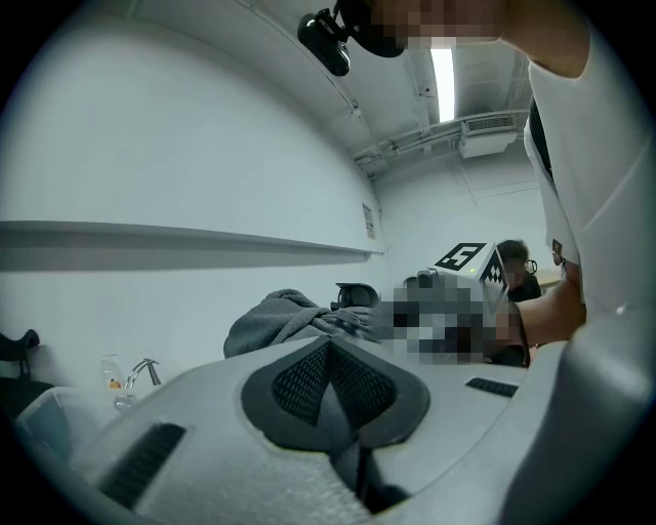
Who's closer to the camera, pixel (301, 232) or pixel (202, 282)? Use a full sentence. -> Between pixel (301, 232) and pixel (202, 282), the lens is nearest to pixel (202, 282).
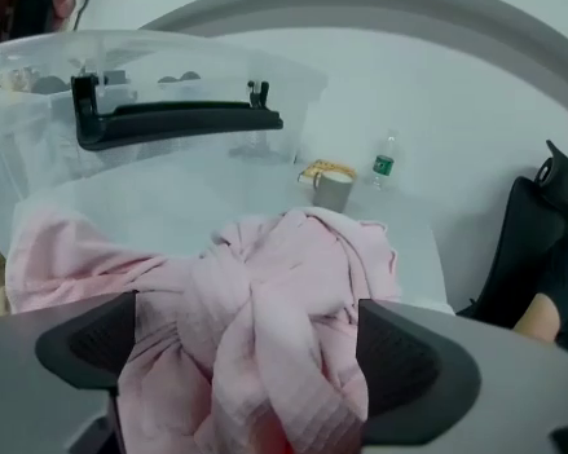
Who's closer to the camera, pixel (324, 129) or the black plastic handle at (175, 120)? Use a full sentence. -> Between pixel (324, 129) and the black plastic handle at (175, 120), the lens is nearest to the black plastic handle at (175, 120).
